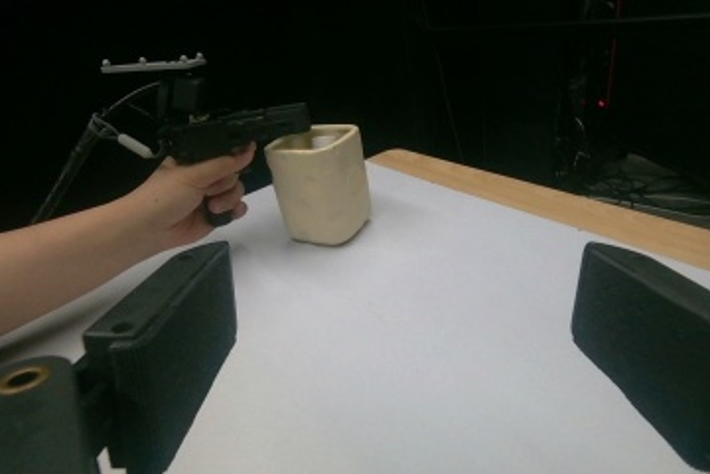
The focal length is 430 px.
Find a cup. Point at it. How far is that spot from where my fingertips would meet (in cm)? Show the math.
Where the fingertips would meet: pixel (390, 261), depth ~ 11.2 cm
Cup: pixel (320, 184), depth ~ 41.6 cm
Ahead = object depth - fingertip depth = 41.6 - 11.2 = 30.4 cm
Right of the fingertips ~ -4.4 cm
Down from the fingertips ~ -5.7 cm
Distance = sqrt(ahead**2 + right**2 + down**2) = sqrt(30.4**2 + (-4.4)**2 + (-5.7)**2) = 31.2 cm
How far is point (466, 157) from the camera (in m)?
1.68
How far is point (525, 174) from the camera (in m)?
1.71
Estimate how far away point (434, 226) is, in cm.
46.0
